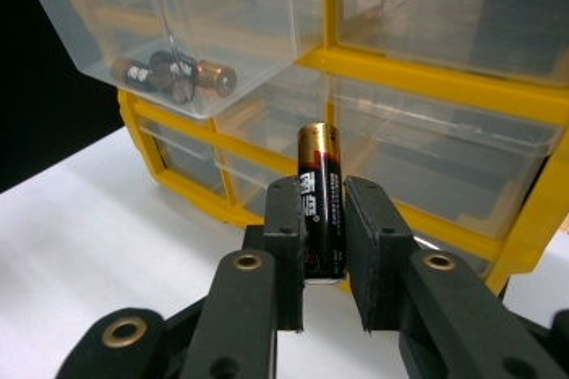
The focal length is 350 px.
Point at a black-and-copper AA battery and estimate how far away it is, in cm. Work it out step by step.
Pixel: (318, 136)
Endpoints: (317, 123), (325, 280)
Apparent size = √((325 − 317)² + (280 − 123)²) = 157 px
Real size ≈ 4.2 cm
Distance from the camera = focal length × real size / apparent size = 350 × 4.2 / 157 = 9.4 cm
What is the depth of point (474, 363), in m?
0.045
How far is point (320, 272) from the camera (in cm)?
8.4
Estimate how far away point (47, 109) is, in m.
1.238
